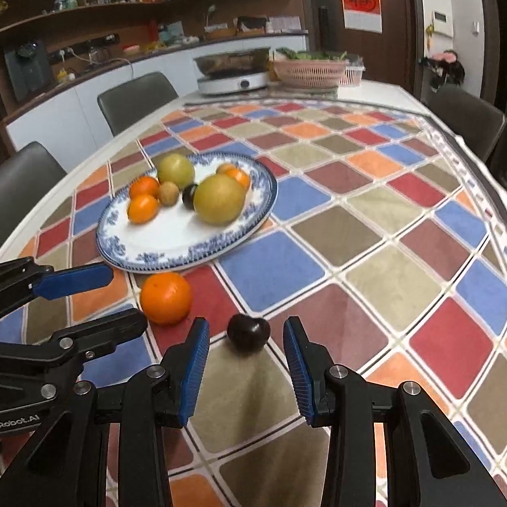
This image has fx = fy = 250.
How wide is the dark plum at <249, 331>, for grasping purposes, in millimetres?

27 mm

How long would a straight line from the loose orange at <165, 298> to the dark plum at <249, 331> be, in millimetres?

61 mm

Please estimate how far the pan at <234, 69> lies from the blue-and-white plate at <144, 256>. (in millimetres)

693 mm

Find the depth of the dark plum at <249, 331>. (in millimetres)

151 mm

